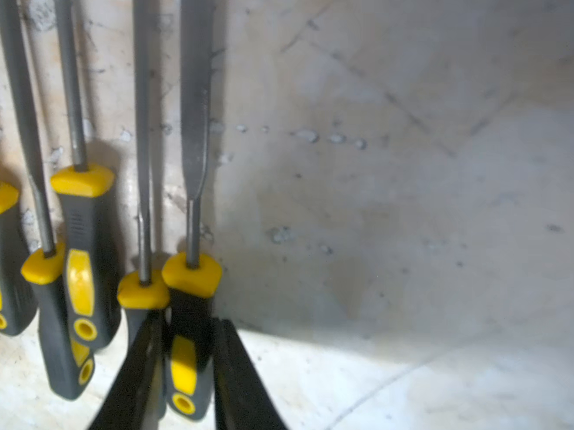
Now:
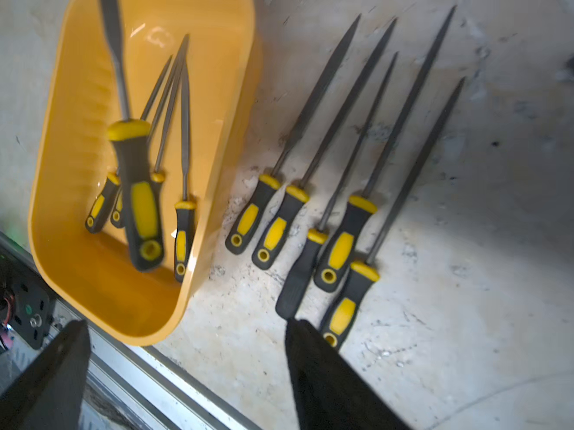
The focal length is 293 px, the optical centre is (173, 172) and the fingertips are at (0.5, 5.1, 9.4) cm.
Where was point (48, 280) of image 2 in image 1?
out of view
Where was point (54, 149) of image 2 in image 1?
out of view
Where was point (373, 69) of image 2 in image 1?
out of view
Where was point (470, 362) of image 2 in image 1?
[336, 361]
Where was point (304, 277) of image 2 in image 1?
[60, 340]
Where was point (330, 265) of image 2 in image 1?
[79, 311]
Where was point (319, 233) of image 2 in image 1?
[42, 264]
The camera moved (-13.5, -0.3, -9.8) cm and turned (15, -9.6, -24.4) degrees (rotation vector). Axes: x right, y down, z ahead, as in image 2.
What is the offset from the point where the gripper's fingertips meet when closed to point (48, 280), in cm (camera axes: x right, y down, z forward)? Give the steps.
Match in image 1: out of view, so can't triangulate
Depth by eye ≈ 23.9 cm
Right of the camera ≈ -10.3 cm
Down from the camera ≈ 8.3 cm
From the fingertips = (right, down, depth) − fingertips = (-10.3, 8.3, 23.9) − (0.5, 5.1, 9.4) = (-10.8, 3.2, 14.5) cm
Between the fingers? no
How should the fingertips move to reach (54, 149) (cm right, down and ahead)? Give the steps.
Match in image 1: out of view, so can't triangulate
Depth by eye ≈ 25.1 cm
Right of the camera = (x − centre x) × depth / focal length = (54 − 173) × 25.1 / 293 = -10.2 cm
Down from the camera = (y − centre y) × depth / focal length = (149 − 172) × 25.1 / 293 = -2.0 cm
From the fingertips = (right, down, depth) − fingertips = (-10.2, -2.0, 25.1) − (0.5, 5.1, 9.4) = (-10.7, -7.1, 15.7) cm
Between the fingers? no
